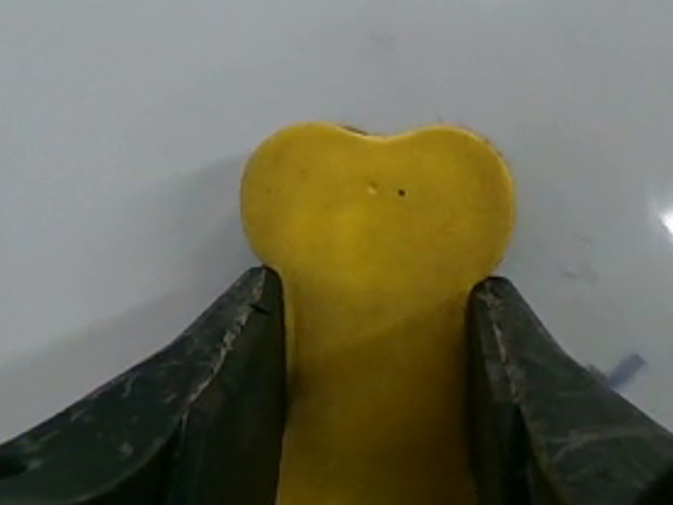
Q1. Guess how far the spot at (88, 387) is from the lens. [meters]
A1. 0.183

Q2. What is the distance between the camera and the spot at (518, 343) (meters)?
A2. 0.110

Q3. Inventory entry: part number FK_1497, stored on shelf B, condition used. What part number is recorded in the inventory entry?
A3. The recorded part number is FK_1497.

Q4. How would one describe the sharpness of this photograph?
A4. Somewhat soft and grainy

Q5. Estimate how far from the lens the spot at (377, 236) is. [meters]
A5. 0.135

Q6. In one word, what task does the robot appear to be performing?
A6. Grasping

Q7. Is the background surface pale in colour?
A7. Yes, it is pale.

